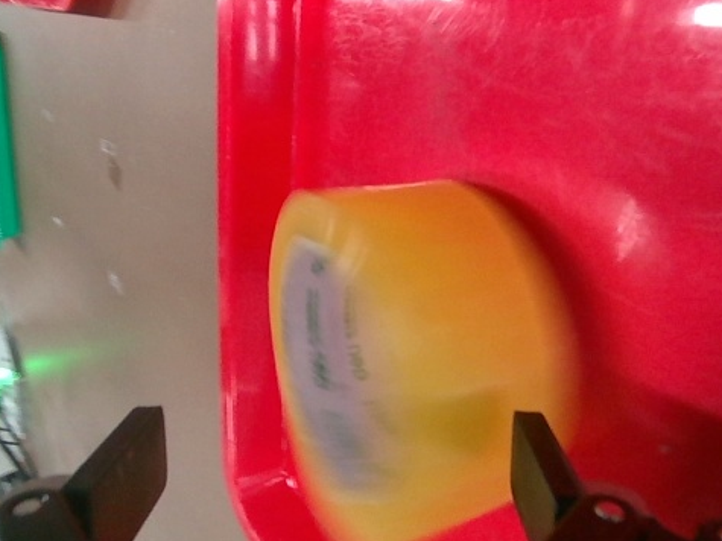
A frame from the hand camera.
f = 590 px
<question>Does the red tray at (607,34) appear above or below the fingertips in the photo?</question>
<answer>In the photo, the red tray at (607,34) is above the fingertips.</answer>
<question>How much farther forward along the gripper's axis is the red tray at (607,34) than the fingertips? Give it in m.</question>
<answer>That'd be 0.01 metres.</answer>
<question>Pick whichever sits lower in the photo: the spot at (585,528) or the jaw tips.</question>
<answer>In the photo, the spot at (585,528) appears lower than the jaw tips.</answer>
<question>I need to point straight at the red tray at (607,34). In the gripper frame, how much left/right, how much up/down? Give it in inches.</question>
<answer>It's 3 inches to the right and 4 inches up.</answer>
